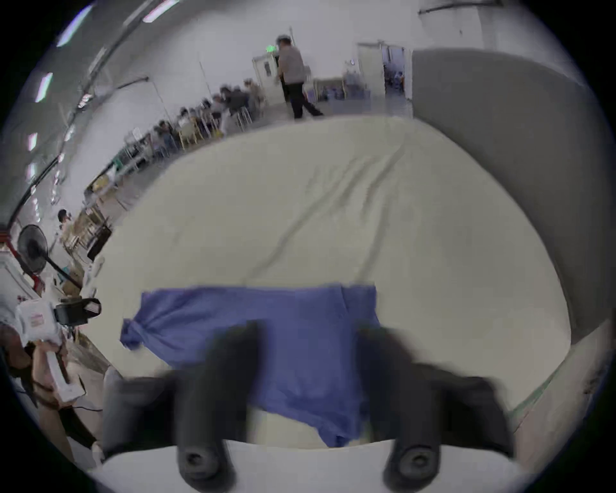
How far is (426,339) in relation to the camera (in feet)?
0.715

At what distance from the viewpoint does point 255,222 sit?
44.8 centimetres

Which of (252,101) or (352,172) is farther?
(252,101)

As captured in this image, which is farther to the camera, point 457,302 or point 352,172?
point 352,172

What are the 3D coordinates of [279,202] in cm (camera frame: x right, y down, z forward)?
(-7.5, -12.0, 48.0)

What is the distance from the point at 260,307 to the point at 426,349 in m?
0.276

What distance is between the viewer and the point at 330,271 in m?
0.324

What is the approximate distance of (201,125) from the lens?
13.416 feet

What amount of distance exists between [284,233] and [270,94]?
24.101 ft

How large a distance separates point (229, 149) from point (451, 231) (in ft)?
3.845

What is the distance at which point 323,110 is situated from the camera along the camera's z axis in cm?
376.2

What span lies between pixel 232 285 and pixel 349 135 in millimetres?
783

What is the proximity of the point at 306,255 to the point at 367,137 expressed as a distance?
2.180 ft

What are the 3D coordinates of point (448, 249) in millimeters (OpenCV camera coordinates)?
(283, 5, 299)

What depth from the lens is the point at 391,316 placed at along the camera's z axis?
25.3 cm

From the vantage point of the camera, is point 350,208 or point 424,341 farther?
point 350,208

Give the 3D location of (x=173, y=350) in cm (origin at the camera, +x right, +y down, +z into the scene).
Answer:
(-24.5, 19.0, 23.8)

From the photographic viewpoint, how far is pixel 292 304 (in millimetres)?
279

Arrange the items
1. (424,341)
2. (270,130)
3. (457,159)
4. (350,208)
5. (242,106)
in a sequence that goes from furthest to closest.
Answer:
1. (242,106)
2. (270,130)
3. (457,159)
4. (350,208)
5. (424,341)

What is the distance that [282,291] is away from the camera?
1.010 ft

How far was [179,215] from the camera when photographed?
1.887 feet

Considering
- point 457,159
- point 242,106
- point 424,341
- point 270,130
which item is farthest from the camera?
point 242,106

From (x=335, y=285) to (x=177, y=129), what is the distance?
244.12 inches
